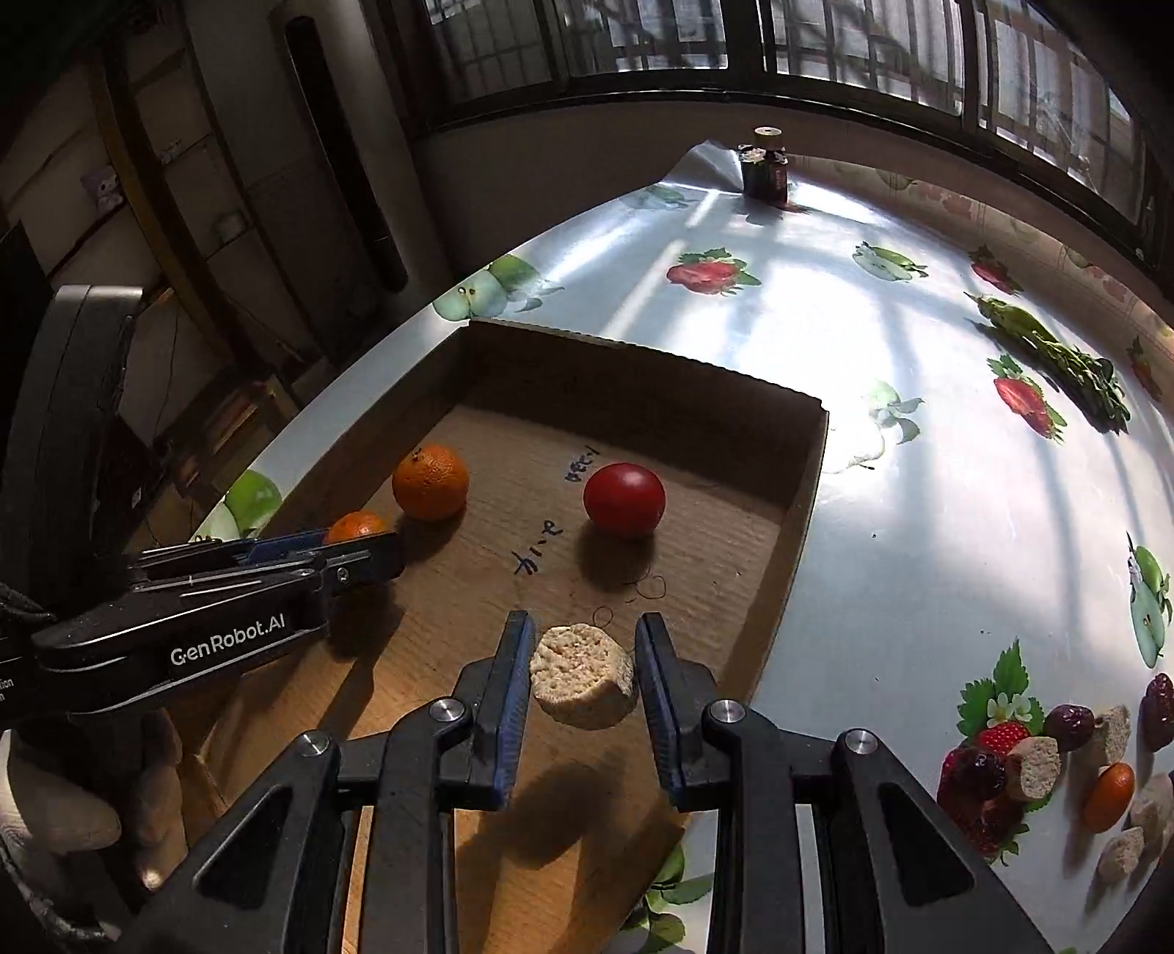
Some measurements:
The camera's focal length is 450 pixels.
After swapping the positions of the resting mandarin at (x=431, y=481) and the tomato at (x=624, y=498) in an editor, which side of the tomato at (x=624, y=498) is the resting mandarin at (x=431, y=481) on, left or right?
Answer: right
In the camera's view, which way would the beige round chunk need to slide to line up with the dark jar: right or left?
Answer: right
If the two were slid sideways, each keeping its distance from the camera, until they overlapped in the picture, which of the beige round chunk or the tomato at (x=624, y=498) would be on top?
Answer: the beige round chunk
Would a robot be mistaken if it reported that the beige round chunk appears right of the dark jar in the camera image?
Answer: yes
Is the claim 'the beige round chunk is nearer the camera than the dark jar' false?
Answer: no
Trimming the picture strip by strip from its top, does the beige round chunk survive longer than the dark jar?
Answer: yes
